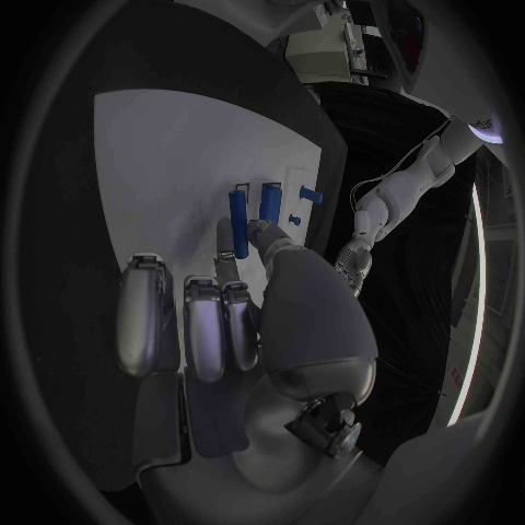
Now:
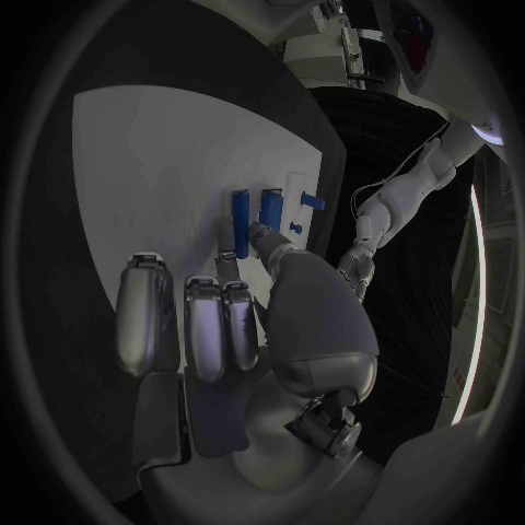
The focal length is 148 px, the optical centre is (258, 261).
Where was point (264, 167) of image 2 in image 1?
[264, 163]
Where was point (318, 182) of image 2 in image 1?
[318, 177]
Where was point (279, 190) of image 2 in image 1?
[278, 184]
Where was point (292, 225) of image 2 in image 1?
[291, 217]
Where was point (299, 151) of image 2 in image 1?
[298, 147]
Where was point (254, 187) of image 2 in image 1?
[255, 181]
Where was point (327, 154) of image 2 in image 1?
[327, 150]
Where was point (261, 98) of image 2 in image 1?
[262, 99]
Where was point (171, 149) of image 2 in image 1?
[181, 147]
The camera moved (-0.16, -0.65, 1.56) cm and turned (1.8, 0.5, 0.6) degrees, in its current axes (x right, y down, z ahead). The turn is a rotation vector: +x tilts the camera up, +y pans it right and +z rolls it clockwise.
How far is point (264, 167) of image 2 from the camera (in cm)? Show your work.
Same point in image 1: (264, 163)
Lens distortion: too large to triangulate
Depth by eye ≈ 16.6 cm
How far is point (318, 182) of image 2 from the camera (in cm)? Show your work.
Same point in image 1: (318, 177)
Lens distortion: too large to triangulate
Depth by eye ≈ 32.9 cm
